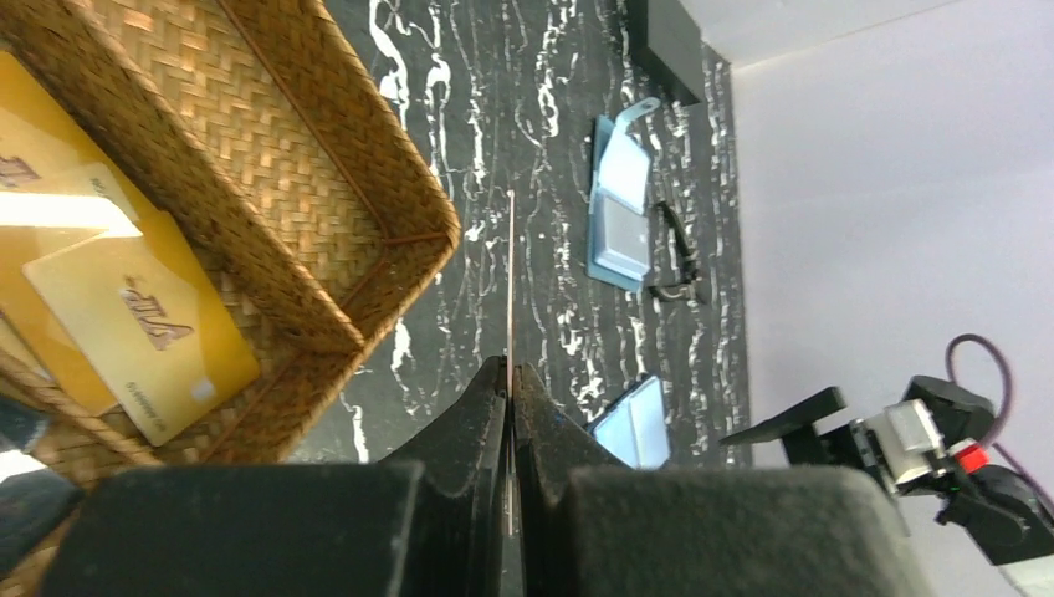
<question>depth of the card located at <129, 295>
A) 57 millimetres
B) 409 millimetres
C) 110 millimetres
D) 212 millimetres</question>
<answer>D)</answer>
<question>What's the end-to-end length of the card located at <129, 295>?
A) 83 millimetres
B) 38 millimetres</question>
<answer>A)</answer>
